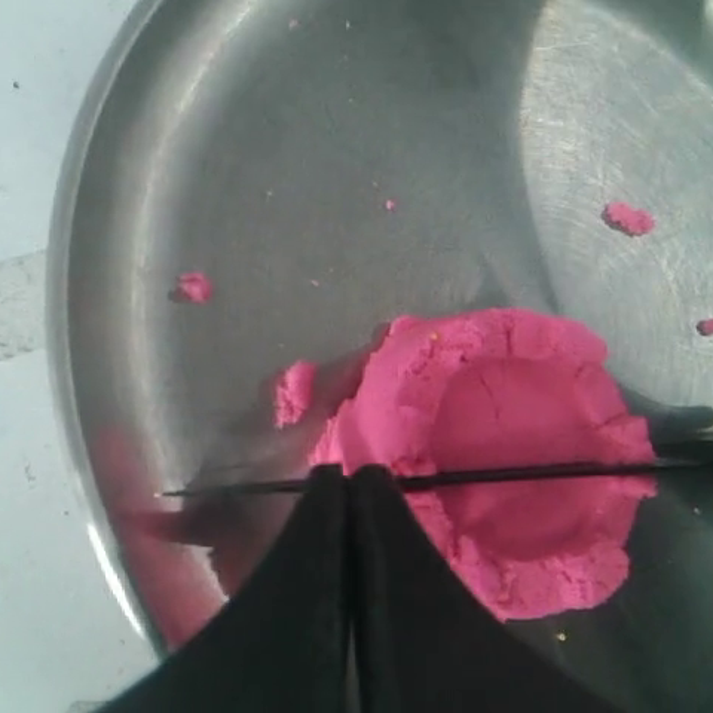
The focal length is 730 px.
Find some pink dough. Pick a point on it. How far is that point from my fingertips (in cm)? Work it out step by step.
Where the fingertips would meet: at (351, 518), depth ~ 12.0 cm
Pink dough: at (294, 385), depth ~ 16.8 cm
Forward = object depth - fingertip depth = 16.8 - 12.0 = 4.8 cm
Right of the fingertips ~ -1.2 cm
Down from the fingertips ~ -1.8 cm
Total distance = sqrt(forward**2 + right**2 + down**2) = sqrt(4.8**2 + (-1.2)**2 + (-1.8)**2) = 5.3 cm
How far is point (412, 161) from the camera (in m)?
0.195
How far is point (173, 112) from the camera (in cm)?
16.8
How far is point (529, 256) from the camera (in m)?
0.202
